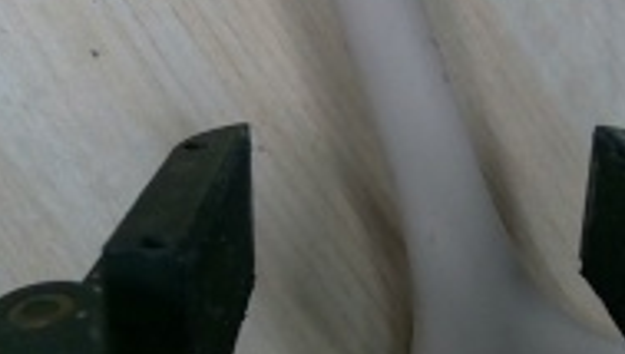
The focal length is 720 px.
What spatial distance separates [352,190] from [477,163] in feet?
0.07

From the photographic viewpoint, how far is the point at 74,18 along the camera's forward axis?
117 mm

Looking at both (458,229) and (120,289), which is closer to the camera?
(120,289)

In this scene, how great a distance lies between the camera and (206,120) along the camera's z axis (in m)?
0.12

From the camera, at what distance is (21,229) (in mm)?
121

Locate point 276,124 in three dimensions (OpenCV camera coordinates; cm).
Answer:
(-0.6, -0.9, 11.9)

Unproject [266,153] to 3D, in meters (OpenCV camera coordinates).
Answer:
(-0.007, -0.004, 0.120)

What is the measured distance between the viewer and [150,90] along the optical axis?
11.9cm

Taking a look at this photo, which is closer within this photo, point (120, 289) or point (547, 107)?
point (120, 289)

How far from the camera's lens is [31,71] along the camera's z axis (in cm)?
11.8

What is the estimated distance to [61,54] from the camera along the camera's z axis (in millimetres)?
118

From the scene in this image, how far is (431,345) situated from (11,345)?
0.07m

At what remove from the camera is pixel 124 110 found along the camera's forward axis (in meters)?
0.12

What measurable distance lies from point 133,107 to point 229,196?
0.04 meters

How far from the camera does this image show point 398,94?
4.56 inches

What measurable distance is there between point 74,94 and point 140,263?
59 millimetres
